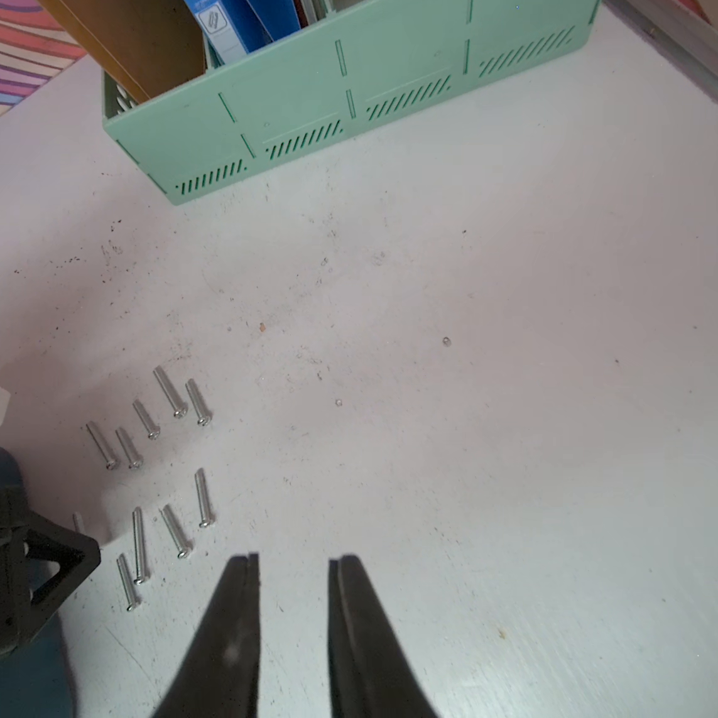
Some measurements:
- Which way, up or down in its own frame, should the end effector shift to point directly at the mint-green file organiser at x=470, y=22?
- up
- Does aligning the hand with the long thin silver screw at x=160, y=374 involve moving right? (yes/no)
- no
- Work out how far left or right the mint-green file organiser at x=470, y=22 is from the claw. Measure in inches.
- 4 in right
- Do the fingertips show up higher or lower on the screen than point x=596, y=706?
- higher
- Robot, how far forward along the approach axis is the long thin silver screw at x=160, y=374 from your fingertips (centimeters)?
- about 21 cm
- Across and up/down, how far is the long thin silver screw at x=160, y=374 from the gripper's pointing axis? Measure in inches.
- 4 in left / 3 in down
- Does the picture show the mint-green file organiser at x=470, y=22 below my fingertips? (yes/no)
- no
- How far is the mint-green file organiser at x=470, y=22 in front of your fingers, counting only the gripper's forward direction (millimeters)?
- about 259 mm
